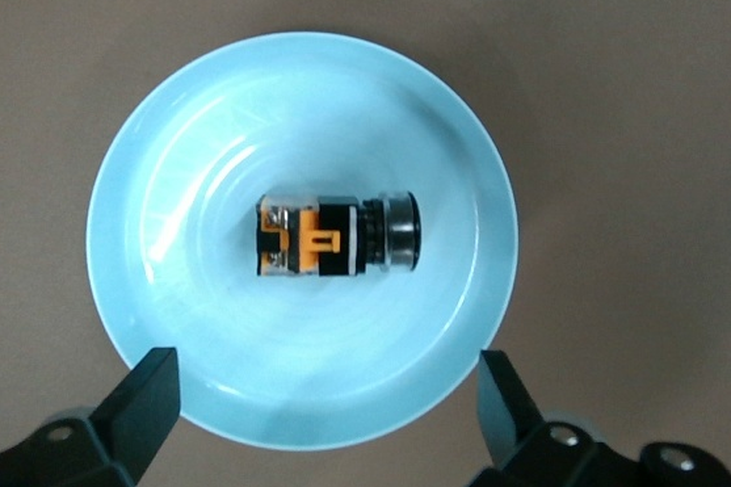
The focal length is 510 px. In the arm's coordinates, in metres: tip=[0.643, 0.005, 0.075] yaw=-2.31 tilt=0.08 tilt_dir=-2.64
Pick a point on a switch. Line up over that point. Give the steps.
Switch: at (339, 236)
Going straight down, the gripper lands at: (325, 301)
Error right in the picture ≈ 0.005 m
Error up in the picture ≈ 0.037 m
Picture right, in the arm's axes = (cos(yaw), sin(yaw)) = (cos(-2.31), sin(-2.31)) = (-0.674, -0.739)
Picture up, in the arm's axes = (-sin(yaw), cos(yaw)) = (0.739, -0.674)
Move = error right × picture right + error up × picture up = 0.005 × (-0.674, -0.739) + 0.037 × (0.739, -0.674) = (0.024, -0.029) m
New position = tip + move = (0.643, 0.005) + (0.024, -0.029) = (0.667, -0.024) m
Length of the move = √(0.024² + (-0.029)²) = 0.038 m
Lined up before the move (within 0.02 m)? 0.038 ≥ 0.02, so no
